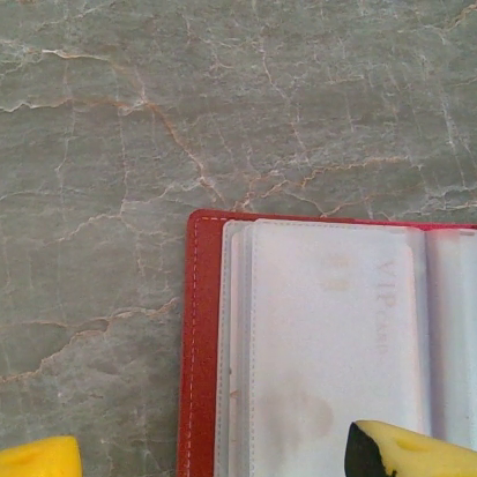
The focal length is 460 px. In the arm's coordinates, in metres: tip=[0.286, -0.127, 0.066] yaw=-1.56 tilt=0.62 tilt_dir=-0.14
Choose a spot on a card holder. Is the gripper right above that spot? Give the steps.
Card holder: at (205, 380)
Going straight down, the gripper lands at: (198, 412)
Offset right in the image ~ 0.002 m
Offset up in the image ~ 0.010 m
Image right, in the arm's axes = (cos(yaw), sin(yaw)) = (cos(-1.56), sin(-1.56)) = (0.011, -1.000)
Image up, in the arm's axes = (-sin(yaw), cos(yaw)) = (1.000, 0.011)
Move = offset right * image right + offset up * image up = 0.002 * (0.011, -1.000) + 0.010 * (1.000, 0.011) = (0.010, -0.002) m
New position = tip + move = (0.286, -0.127) + (0.010, -0.002) = (0.296, -0.129) m
Distance to move = sqrt(0.010**2 + (-0.002)**2) = 0.010 m
Lined up (within 0.02 m)? 0.010 < 0.02, so yes
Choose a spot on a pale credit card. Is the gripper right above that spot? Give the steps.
Pale credit card: at (328, 348)
Going straight down, the gripper lands at: (198, 412)
Offset right in the image ~ 0.041 m
Offset up in the image ~ 0.020 m
Image right, in the arm's axes = (cos(yaw), sin(yaw)) = (cos(-1.56), sin(-1.56)) = (0.011, -1.000)
Image up, in the arm's axes = (-sin(yaw), cos(yaw)) = (1.000, 0.011)
Move = offset right * image right + offset up * image up = 0.041 * (0.011, -1.000) + 0.020 * (1.000, 0.011) = (0.020, -0.041) m
New position = tip + move = (0.286, -0.127) + (0.020, -0.041) = (0.306, -0.168) m
Distance to move = sqrt(0.020**2 + (-0.041)**2) = 0.046 m
Lined up (within 0.02 m)? 0.046 >= 0.02, so no
